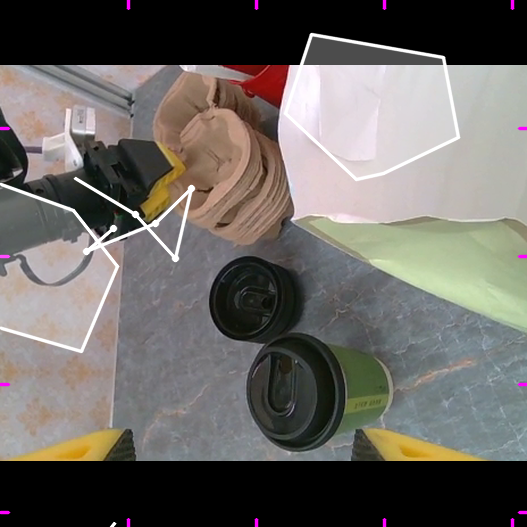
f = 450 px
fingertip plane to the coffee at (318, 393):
17.7 cm
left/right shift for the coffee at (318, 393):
5.4 cm right
